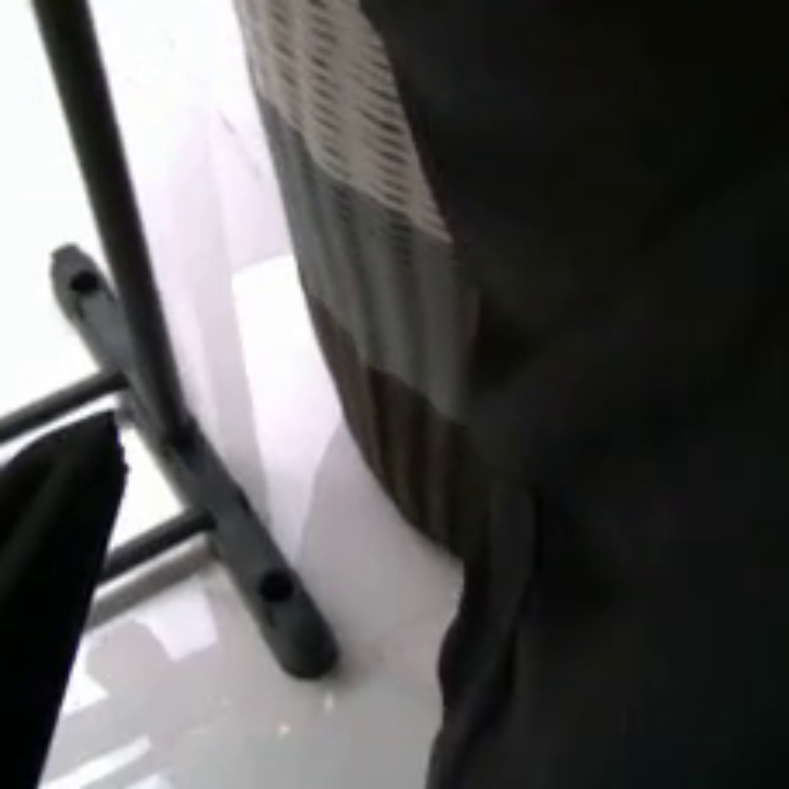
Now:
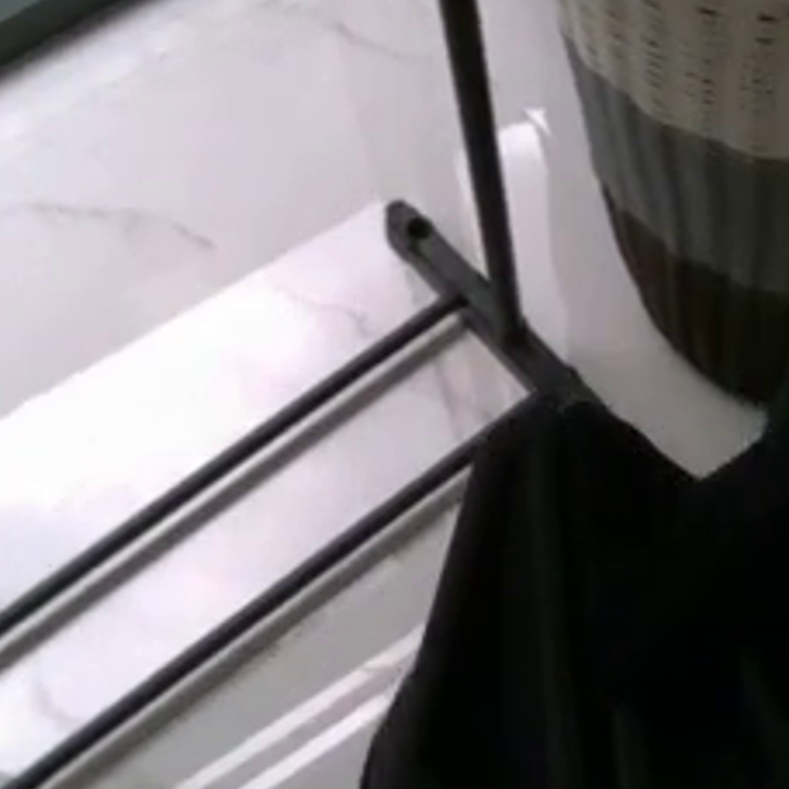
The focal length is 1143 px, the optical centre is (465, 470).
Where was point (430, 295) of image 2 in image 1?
[89, 368]
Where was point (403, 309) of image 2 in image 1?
[60, 382]
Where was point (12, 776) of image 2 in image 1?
out of view
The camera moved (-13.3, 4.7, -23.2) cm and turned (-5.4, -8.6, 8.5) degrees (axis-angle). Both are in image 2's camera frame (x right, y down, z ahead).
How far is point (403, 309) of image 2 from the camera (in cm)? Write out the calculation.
Match in image 1: (60, 382)
Lens distortion: small
Without the rotation = (60, 382) rotated by (5.4, 8.6, -8.5) degrees = (225, 325)
Disparity in x = 225 - 403 = -178 px
Pixels from centre = 225 - 465 = -240 px
Depth = (focal length * move right - pixels from centre * move ahead) / disparity = (1143 * (-13.3) - (-240) * (-23.2)) / (-178) = (-15201.9 - 5568) / (-178) = -20769.9 / (-178) = 116.7 cm
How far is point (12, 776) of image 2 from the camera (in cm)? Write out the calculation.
Match in image 1: out of view, so can't triangulate
Estimated depth ~ 97.6 cm
